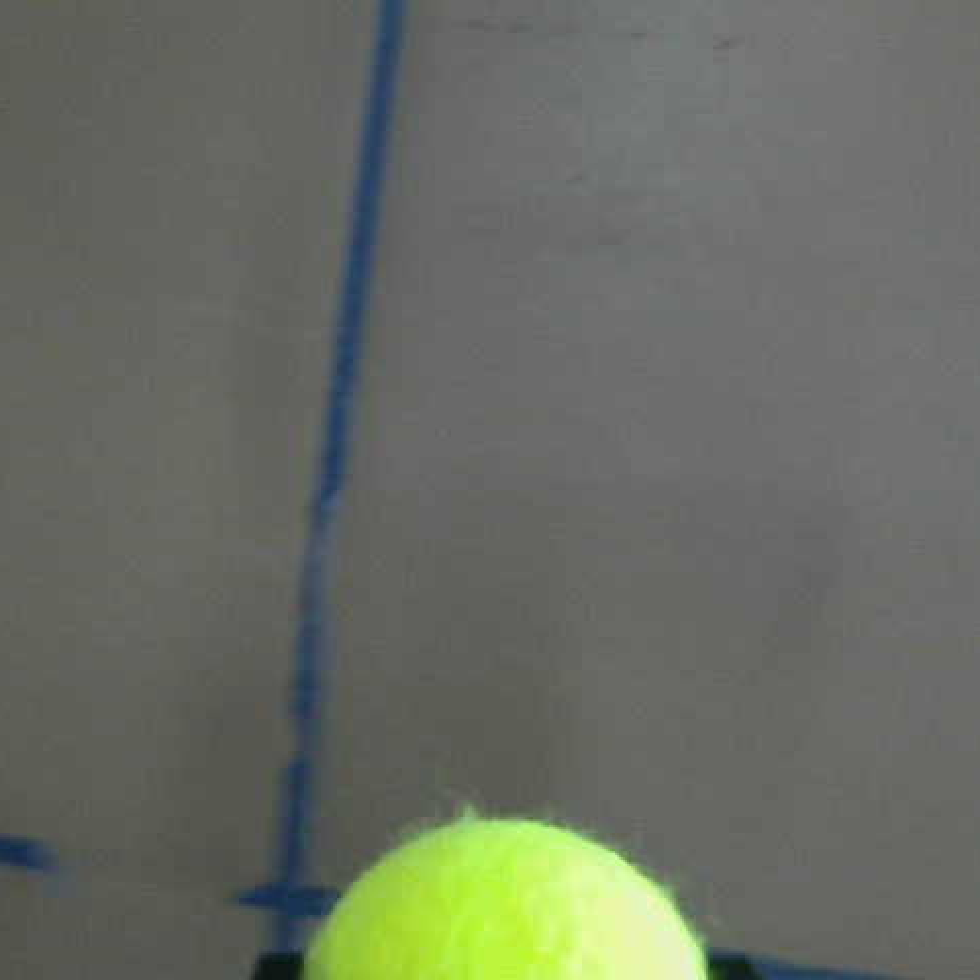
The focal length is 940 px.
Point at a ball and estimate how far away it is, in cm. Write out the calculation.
Pixel: (480, 899)
Opposite edges: (341, 898), (670, 898)
Size in the image = 670 - 341 = 329 px
Real size: about 5.3 cm
Depth = focal length * real size / size in the image = 940 * 5.3 / 329 = 15.1 cm
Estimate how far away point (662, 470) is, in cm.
32.5
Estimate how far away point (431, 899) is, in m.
0.142
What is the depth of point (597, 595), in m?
0.322
